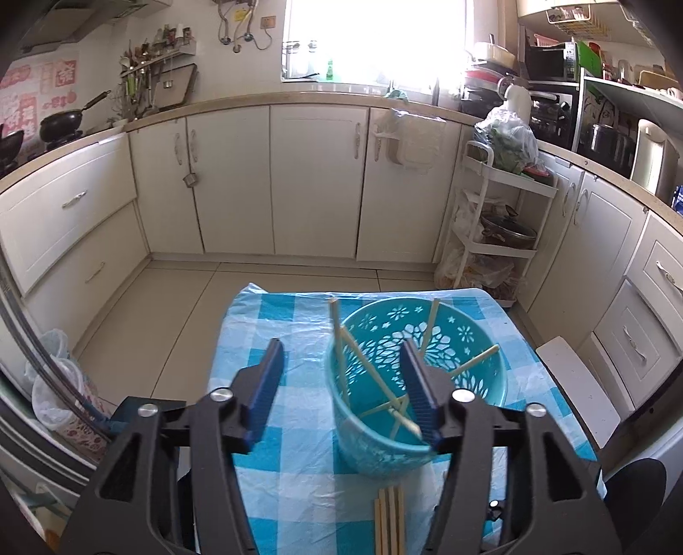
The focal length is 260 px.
Could you tell me how far apart the spot at pixel (321,460) and the white rolling cart near (500,231) really are? Give it in millimeters. Roughly is fine.
=> 933 mm
Say the depth of the teal perforated basket near (459,342). Give it in millimeters. Roughly is fine.
=> 208 mm
How far off is the spot at pixel (322,329) from the teal perforated basket near (459,342)? Give it in millimeters. Roughly is fine.
=> 221 mm
which is nearer, the spot at pixel (321,460) or the spot at pixel (265,120)
=> the spot at pixel (321,460)
What is the depth value of the white rolling cart near (500,231)? Give it in millimeters. Roughly is fine.
=> 832 mm
I'd like the distance from the camera to the spot at pixel (322,329). Give it in millimeters. Roughly is fine.
=> 385 mm
So how far away from us is the spot at pixel (319,253) in this picture? Give it in millimeters. Roughly is fine.
=> 1188 mm
